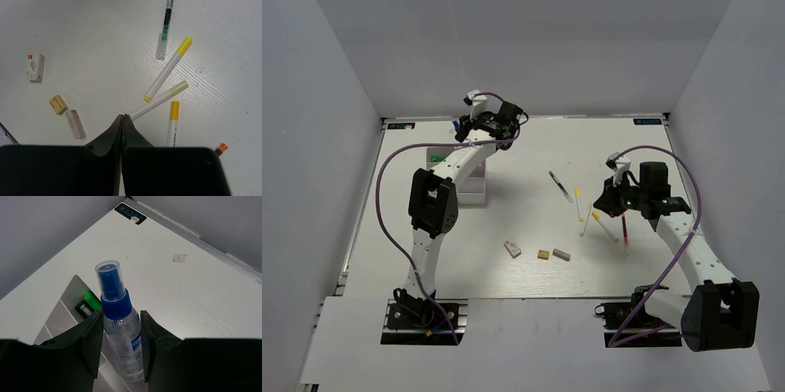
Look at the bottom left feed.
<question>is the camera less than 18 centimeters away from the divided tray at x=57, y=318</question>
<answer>No</answer>
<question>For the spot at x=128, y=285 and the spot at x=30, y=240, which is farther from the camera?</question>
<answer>spot at x=30, y=240</answer>
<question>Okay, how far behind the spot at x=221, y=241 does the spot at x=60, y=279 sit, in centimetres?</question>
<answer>6.0</answer>
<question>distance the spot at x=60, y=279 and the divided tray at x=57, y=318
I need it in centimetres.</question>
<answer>17.8</answer>
